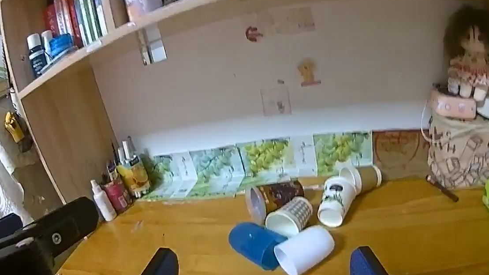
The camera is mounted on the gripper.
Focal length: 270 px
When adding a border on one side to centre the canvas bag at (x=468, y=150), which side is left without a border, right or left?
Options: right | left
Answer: left
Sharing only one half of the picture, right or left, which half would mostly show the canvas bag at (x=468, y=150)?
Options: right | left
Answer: right
